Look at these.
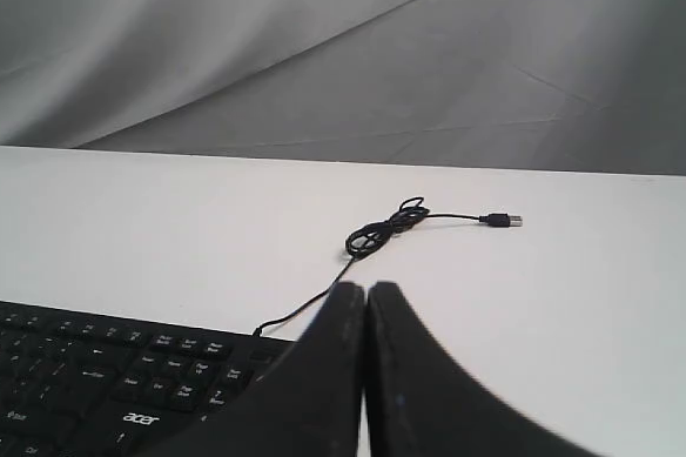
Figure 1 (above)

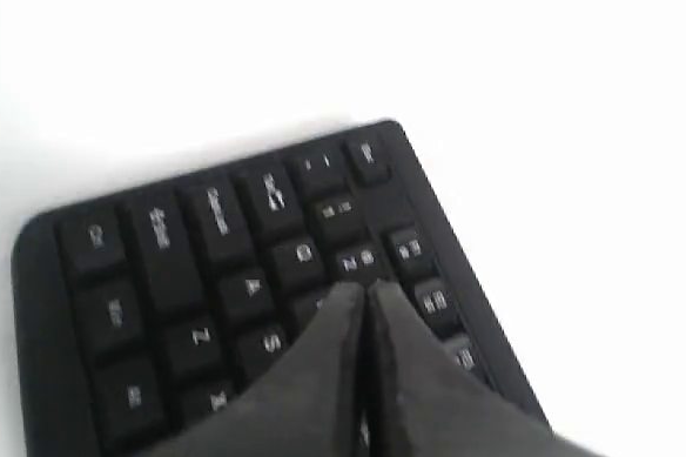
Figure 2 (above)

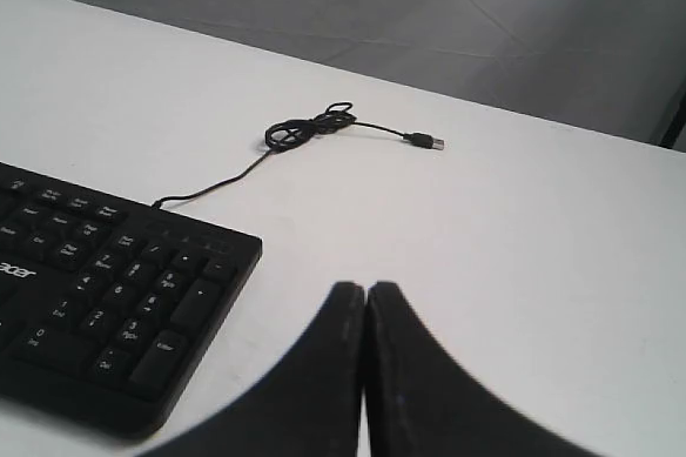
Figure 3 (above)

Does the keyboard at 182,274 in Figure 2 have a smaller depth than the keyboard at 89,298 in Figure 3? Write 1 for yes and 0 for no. 1
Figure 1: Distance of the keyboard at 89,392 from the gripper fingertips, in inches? 11.2 in
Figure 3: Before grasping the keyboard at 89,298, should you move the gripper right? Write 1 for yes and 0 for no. 0
